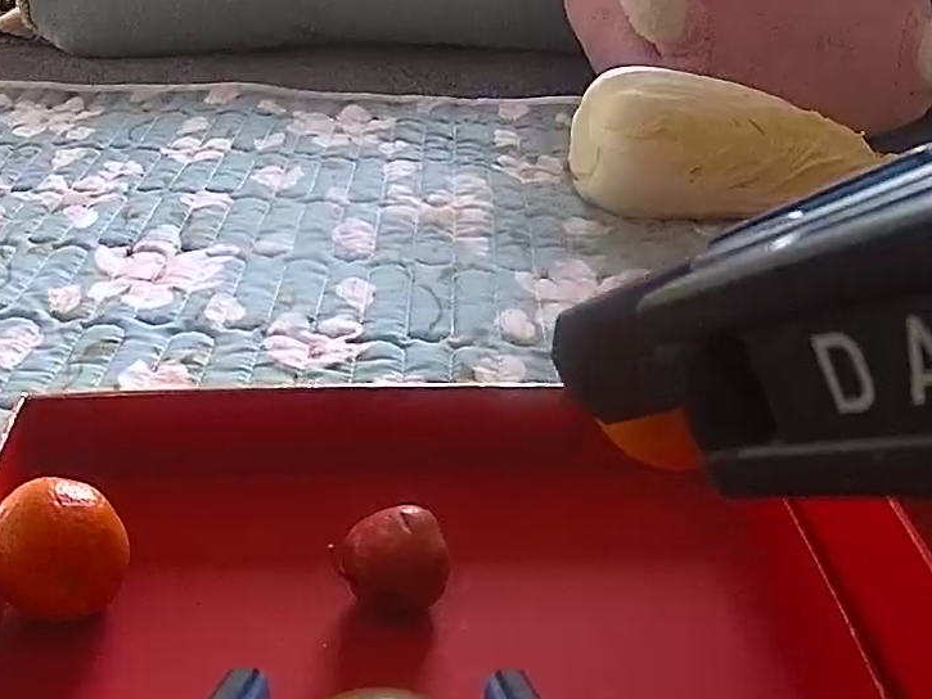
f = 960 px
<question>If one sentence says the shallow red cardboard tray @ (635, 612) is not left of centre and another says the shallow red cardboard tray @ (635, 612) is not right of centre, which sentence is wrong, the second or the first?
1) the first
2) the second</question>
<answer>2</answer>
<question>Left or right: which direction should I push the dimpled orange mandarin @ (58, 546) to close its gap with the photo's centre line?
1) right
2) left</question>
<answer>1</answer>
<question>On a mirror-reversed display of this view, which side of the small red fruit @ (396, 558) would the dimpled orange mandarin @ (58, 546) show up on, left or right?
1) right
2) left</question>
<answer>1</answer>
